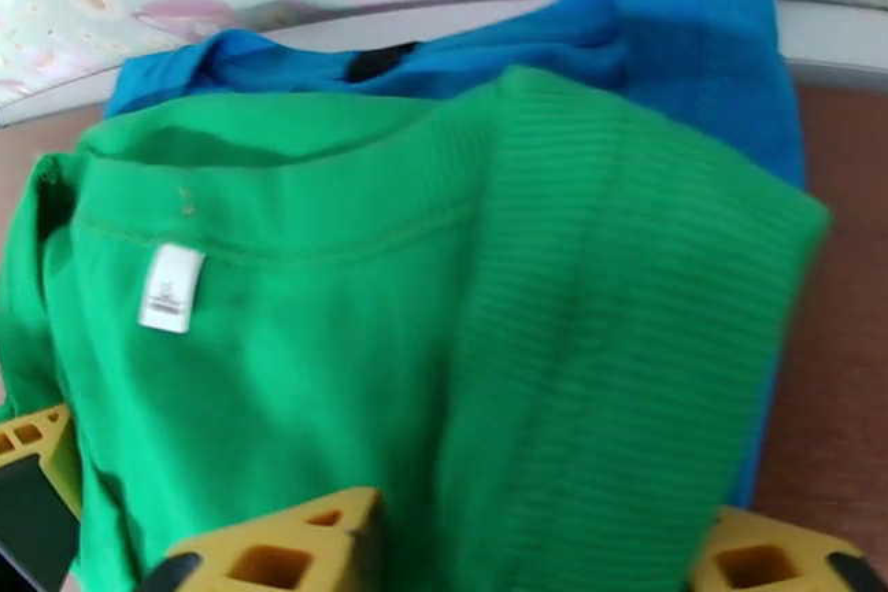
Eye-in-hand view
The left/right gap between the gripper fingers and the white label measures 7.6 cm left.
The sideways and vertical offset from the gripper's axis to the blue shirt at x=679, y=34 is 2.7 cm right and 6.7 cm up.
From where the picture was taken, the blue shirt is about 10.6 cm away.
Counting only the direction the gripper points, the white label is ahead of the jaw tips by 2.6 cm.
